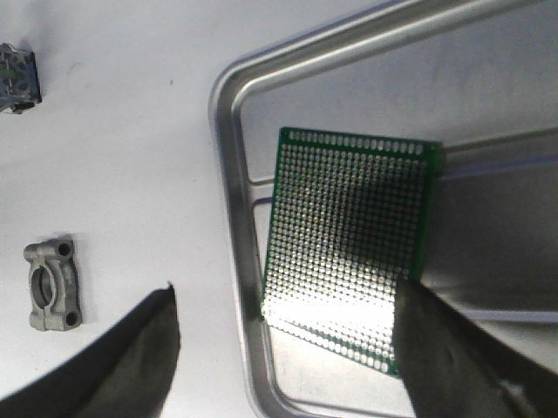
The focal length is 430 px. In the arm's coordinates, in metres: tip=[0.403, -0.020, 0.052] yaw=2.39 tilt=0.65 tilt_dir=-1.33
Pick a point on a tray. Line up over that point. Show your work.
Tray: at (454, 73)
Spot straight below the gripper: (353, 284)
Offset right in the picture ~ 0.036 m
Offset up in the picture ~ 0.069 m
Picture right, in the arm's axes = (cos(yaw), sin(yaw)) = (cos(2.39), sin(2.39)) = (-0.731, 0.683)
Picture up, in the arm's axes = (-sin(yaw), cos(yaw)) = (-0.683, -0.731)
Move = offset right * picture right + offset up * picture up = 0.036 * (-0.731, 0.683) + 0.069 * (-0.683, -0.731) = (-0.073, -0.026) m
Goal = tip + move = (0.403, -0.020) + (-0.073, -0.026) = (0.330, -0.046) m
Distance to move = sqrt((-0.073)**2 + (-0.026)**2) = 0.077 m
Lined up already (within 0.02 m)? 0.077 >= 0.02, so no
